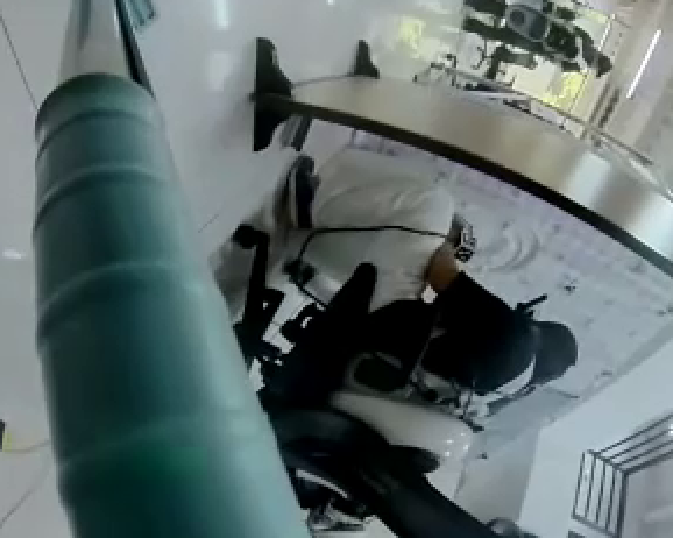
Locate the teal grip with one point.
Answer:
[154, 385]

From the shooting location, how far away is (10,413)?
0.41 m

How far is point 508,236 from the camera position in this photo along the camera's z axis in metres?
1.41

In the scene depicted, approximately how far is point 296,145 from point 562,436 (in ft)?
12.67

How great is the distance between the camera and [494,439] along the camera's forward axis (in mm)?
2401

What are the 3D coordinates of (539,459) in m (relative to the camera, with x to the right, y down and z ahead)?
(2.100, 1.756, 2.983)

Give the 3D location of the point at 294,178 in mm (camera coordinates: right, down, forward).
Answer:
(-129, -294, 1153)

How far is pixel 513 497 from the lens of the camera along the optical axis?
9.183 feet

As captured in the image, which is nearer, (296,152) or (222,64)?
(222,64)

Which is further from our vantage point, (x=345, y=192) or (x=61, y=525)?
(x=345, y=192)

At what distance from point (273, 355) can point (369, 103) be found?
0.70 meters

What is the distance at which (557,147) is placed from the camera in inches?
40.04

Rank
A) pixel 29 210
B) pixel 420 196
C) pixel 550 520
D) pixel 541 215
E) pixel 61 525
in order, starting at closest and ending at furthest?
pixel 29 210 → pixel 61 525 → pixel 420 196 → pixel 541 215 → pixel 550 520

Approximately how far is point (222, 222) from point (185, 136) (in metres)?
0.27

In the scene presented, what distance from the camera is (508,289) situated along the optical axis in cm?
160.3

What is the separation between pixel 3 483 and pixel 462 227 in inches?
50.85

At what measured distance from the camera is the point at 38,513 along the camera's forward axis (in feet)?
1.52

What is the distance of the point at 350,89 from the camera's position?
100.9 cm
